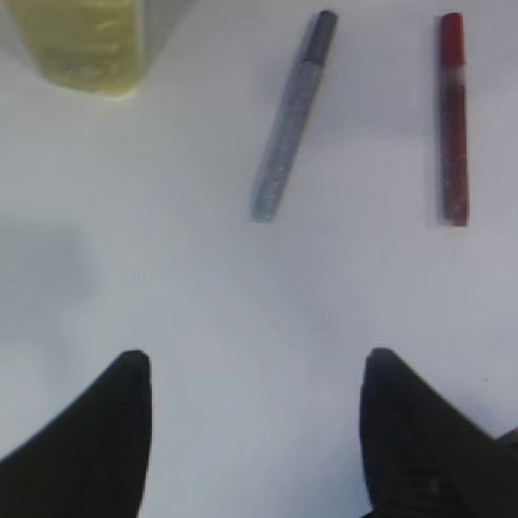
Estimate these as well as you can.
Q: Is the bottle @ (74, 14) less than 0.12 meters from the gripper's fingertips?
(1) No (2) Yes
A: (1)
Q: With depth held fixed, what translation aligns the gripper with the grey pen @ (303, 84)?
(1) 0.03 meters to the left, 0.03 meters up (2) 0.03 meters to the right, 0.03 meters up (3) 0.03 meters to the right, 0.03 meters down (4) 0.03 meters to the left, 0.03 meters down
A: (2)
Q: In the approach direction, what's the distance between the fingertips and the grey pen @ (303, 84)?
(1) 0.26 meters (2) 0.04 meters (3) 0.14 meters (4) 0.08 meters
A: (1)
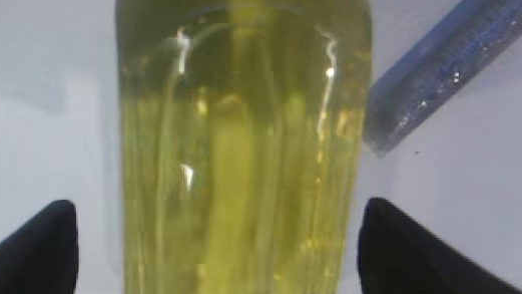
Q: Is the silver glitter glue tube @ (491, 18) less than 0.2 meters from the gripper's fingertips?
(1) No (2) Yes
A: (2)
